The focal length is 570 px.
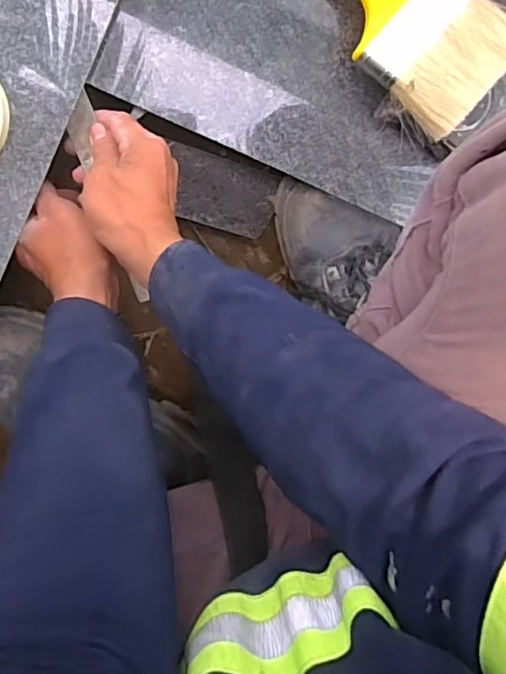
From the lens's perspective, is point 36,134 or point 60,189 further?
point 60,189

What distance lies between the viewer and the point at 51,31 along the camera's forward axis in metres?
0.384

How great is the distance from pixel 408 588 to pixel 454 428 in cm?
6.6

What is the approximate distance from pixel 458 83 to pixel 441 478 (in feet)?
0.973

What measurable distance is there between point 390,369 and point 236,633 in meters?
0.142

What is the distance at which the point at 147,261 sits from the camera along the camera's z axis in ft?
1.229

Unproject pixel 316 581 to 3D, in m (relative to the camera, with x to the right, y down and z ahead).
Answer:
(0.030, 0.114, 0.312)

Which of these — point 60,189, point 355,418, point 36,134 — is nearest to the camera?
point 355,418

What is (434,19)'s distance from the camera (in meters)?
0.398

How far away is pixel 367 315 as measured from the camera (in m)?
0.449

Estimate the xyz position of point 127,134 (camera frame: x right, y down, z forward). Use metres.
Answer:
(-0.094, -0.153, 0.402)

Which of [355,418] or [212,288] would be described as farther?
[212,288]

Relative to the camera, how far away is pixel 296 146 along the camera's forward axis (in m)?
0.465

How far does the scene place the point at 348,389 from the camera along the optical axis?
288 millimetres

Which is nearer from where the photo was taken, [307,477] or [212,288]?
[307,477]

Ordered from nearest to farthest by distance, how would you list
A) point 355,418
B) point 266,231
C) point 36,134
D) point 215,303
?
point 355,418 < point 215,303 < point 36,134 < point 266,231

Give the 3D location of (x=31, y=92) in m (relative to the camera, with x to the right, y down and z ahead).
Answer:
(-0.168, -0.186, 0.397)

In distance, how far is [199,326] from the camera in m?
0.343

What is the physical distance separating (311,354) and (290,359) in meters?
0.011

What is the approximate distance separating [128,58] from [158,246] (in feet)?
0.559

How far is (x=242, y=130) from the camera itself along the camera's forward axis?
0.452m

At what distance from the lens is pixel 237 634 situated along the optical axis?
299mm

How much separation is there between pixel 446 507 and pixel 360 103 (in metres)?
0.338
